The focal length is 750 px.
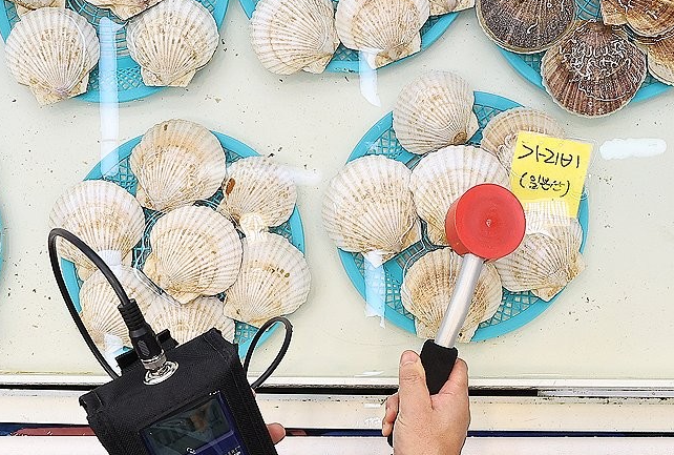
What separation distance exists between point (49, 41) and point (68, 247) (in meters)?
0.30

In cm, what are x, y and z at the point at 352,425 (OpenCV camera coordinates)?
(2, 30, 113)

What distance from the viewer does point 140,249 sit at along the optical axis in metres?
1.14

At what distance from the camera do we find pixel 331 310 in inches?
44.8

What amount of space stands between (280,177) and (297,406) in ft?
1.14

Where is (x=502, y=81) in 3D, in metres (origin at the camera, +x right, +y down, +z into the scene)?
(0.26, -0.22, 1.14)

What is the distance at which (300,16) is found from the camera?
109cm

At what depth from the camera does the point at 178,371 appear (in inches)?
28.6

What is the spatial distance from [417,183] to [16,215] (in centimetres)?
62

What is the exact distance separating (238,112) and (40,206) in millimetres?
338

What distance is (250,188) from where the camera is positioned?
1.11 m

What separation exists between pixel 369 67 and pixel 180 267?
1.35 ft

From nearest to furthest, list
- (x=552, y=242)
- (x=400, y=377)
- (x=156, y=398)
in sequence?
1. (x=156, y=398)
2. (x=400, y=377)
3. (x=552, y=242)

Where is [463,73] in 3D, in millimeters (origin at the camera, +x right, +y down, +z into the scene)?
(195, -237, 1143)

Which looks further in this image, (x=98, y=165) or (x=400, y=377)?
(x=98, y=165)

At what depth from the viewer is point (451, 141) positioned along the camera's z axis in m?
1.10

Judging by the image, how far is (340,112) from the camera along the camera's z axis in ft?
3.79

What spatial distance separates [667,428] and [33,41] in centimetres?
111

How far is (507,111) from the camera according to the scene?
43.5 inches

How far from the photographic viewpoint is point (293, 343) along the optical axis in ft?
3.74

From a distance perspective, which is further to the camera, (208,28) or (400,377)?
(208,28)

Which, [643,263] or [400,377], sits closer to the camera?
[400,377]

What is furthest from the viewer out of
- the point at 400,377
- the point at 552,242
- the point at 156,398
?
the point at 552,242
